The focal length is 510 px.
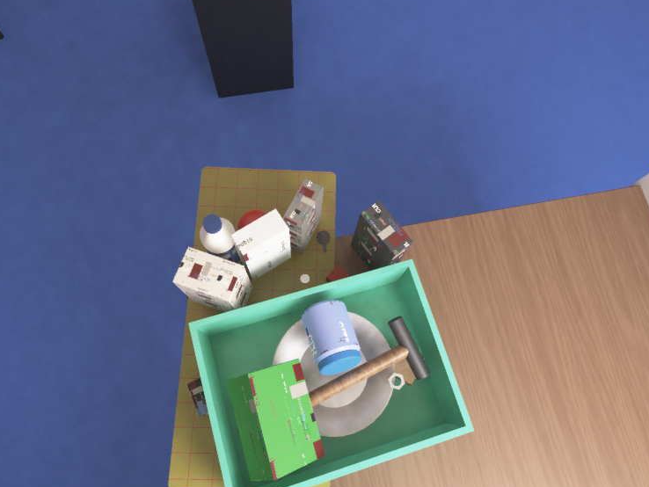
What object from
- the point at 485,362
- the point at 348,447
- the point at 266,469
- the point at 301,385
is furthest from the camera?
the point at 485,362

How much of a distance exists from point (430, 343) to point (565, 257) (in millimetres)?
375

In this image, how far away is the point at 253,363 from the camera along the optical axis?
0.954 meters

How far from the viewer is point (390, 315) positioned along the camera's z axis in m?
0.992

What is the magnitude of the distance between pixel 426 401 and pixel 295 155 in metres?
1.266

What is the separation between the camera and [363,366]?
877 mm

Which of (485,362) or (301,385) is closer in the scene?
(301,385)

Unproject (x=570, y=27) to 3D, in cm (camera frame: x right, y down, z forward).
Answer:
(108.9, -95.7, 224.1)

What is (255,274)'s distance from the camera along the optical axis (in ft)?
3.197

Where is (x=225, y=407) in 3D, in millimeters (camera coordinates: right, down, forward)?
(-179, 297, 929)

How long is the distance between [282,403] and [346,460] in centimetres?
17.0

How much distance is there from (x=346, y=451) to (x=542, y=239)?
0.581 meters

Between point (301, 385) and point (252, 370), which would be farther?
point (252, 370)

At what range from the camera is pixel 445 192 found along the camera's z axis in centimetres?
197.8

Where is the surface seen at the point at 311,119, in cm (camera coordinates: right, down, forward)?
(-5.1, -49.6, 204.6)

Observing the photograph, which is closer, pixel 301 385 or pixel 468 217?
pixel 301 385

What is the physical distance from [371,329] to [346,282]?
106mm

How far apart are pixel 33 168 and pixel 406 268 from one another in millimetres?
1635

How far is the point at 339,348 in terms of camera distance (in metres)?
0.824

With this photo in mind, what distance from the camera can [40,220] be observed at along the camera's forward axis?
1.874 meters

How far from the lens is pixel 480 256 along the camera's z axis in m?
1.040

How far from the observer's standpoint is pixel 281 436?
791 millimetres

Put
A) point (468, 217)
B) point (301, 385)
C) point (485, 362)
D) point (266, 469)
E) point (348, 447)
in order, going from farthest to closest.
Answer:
point (468, 217), point (485, 362), point (348, 447), point (301, 385), point (266, 469)
